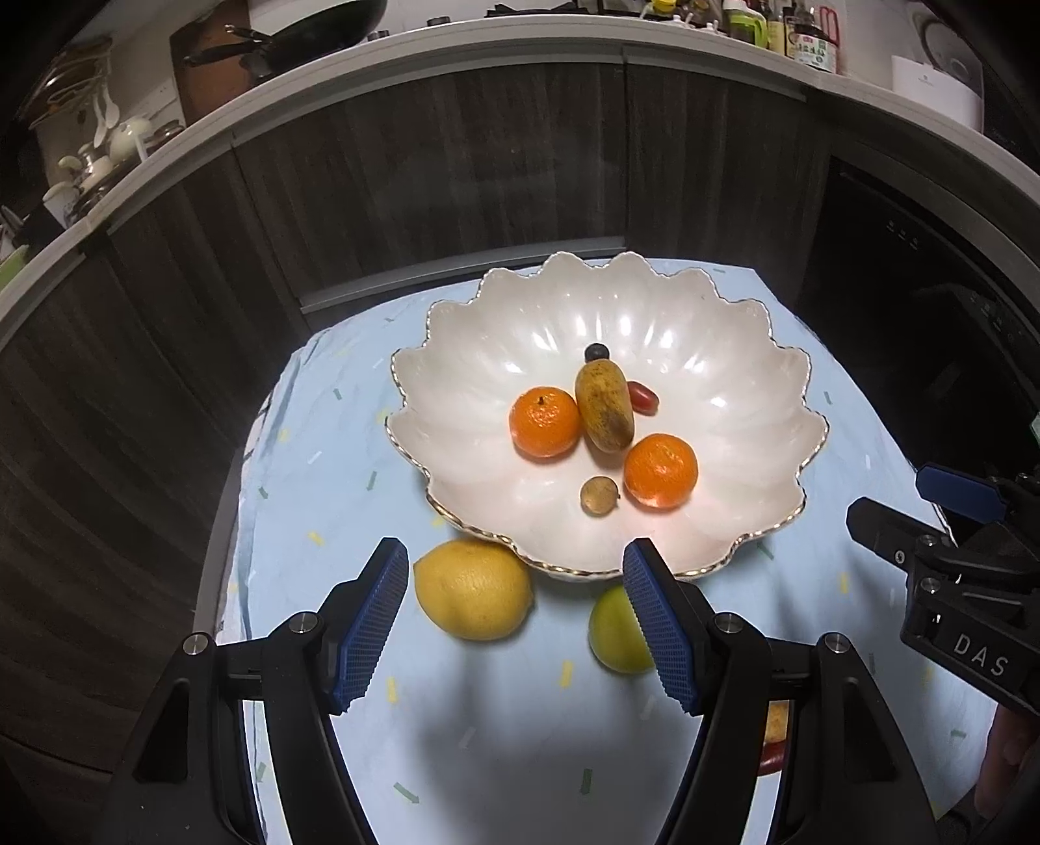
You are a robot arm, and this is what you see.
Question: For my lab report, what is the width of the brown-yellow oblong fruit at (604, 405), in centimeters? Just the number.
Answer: 3.2

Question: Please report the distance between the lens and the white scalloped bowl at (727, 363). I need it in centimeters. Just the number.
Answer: 28.0

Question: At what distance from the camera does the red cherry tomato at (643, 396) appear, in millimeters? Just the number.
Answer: 277

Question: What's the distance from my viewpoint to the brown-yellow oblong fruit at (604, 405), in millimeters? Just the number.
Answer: 230

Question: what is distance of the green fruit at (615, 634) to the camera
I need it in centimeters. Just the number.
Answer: 16.5

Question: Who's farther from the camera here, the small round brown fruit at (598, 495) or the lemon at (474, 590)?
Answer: small round brown fruit

